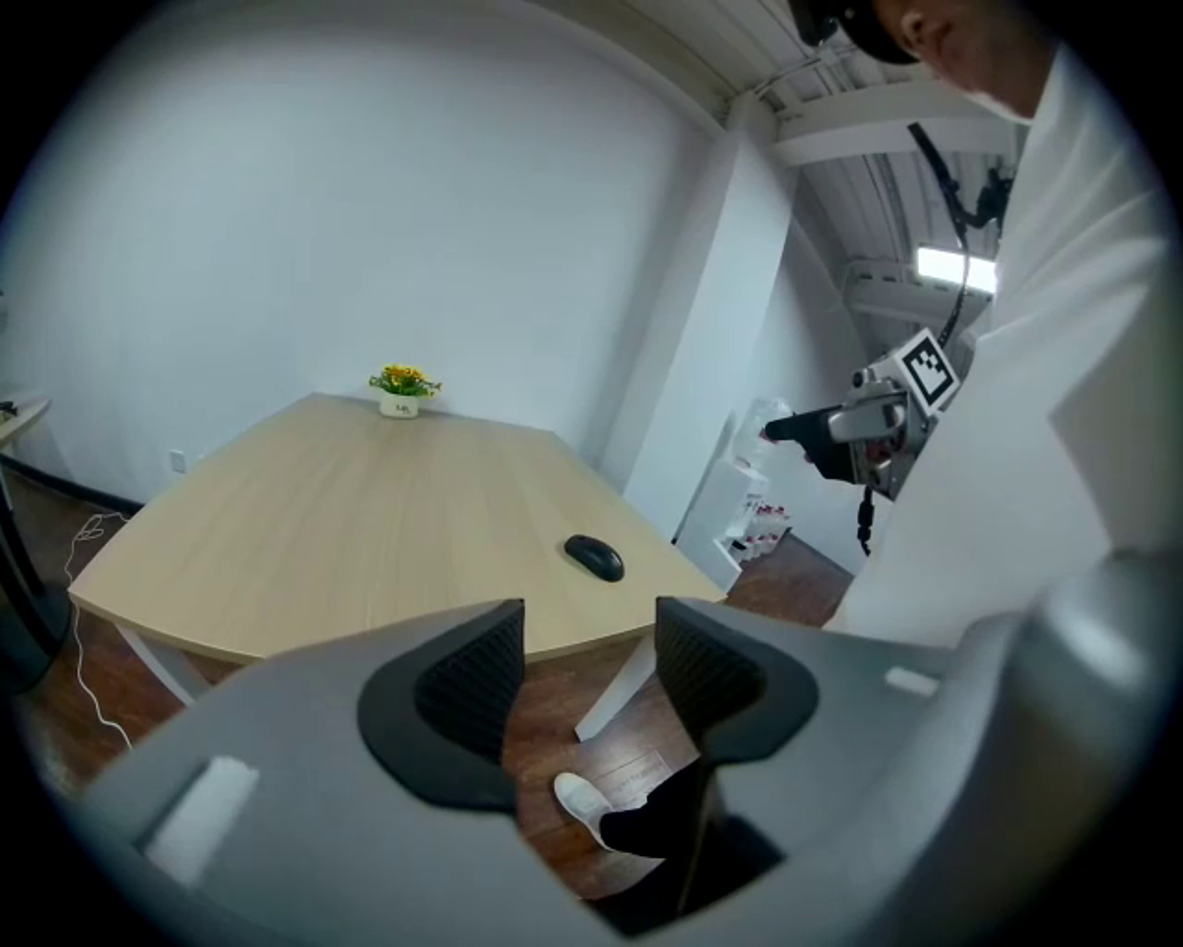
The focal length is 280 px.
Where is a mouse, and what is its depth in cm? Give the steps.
Pixel: (596, 559)
Edge pixels: (569, 538), (624, 576)
Size in pixels = √((624 - 569)² + (576 - 538)²) = 67 px
Actual size ≈ 11.3 cm
Depth = focal length · actual size / size in pixels = 280 · 11.3 / 67 = 47.2 cm
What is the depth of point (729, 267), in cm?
107.7
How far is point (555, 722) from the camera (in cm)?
76.7
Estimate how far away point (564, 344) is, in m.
1.15
